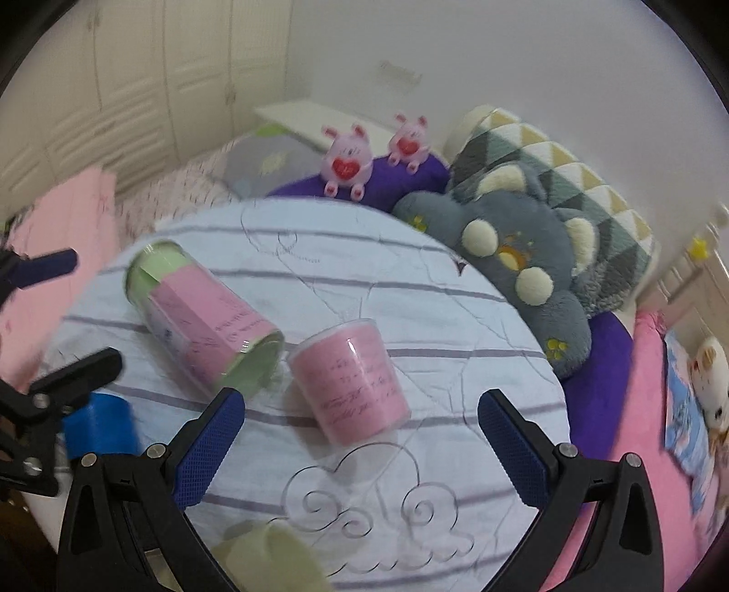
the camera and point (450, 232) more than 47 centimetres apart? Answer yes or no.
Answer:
Yes
